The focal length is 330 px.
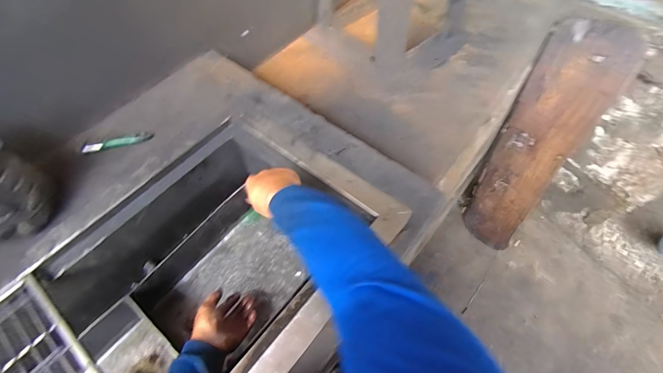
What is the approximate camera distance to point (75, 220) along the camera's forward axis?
0.660 meters

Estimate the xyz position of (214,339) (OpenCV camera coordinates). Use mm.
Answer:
(-205, 265, 575)

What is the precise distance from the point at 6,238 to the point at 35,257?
0.058 m

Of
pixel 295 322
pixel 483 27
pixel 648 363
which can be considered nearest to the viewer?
pixel 295 322

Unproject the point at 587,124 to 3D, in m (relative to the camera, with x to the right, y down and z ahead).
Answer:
(0.873, -0.214, 1.146)

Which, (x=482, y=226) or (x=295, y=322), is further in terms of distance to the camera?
(x=482, y=226)

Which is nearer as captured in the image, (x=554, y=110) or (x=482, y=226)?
(x=554, y=110)

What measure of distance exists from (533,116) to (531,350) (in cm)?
90.7

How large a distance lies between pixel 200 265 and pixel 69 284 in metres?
0.255

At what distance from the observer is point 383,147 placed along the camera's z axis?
35.80 inches

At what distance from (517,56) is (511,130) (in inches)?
12.30

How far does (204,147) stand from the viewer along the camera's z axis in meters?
0.775

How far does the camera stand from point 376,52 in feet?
3.143

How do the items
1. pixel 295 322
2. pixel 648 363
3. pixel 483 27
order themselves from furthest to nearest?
pixel 648 363 > pixel 483 27 > pixel 295 322

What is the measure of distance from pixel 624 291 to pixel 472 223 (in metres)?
0.659

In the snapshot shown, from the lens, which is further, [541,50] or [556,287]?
[556,287]

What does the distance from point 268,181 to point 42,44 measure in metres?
0.677

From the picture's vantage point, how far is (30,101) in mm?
865

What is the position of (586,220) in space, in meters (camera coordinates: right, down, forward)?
(1.093, 0.147, 1.441)

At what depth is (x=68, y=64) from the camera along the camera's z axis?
859mm

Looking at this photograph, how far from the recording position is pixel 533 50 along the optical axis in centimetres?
113.6

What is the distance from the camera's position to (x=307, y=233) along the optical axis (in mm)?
412

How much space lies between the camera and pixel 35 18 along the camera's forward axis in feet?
2.203
